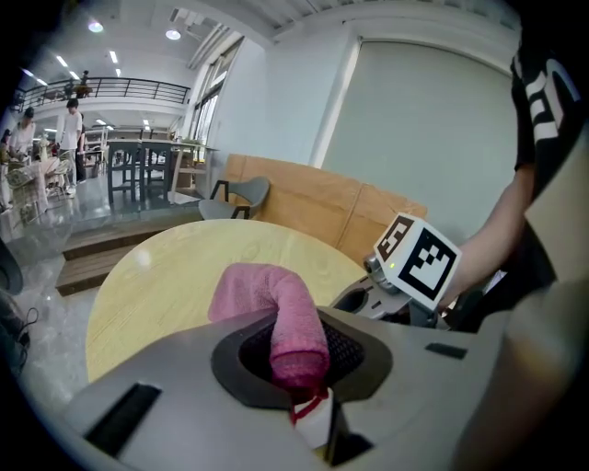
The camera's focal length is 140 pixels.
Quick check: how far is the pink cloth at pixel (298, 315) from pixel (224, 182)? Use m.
1.409m or so.
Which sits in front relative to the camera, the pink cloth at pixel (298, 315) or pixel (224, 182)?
Pretty sure it's the pink cloth at pixel (298, 315).
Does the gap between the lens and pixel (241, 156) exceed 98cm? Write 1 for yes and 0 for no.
1
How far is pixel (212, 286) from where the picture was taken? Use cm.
Roughly 20.4cm from the viewpoint.
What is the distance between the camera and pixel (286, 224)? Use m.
Estimated at 1.166m.
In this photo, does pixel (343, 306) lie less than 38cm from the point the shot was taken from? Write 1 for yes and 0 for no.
1
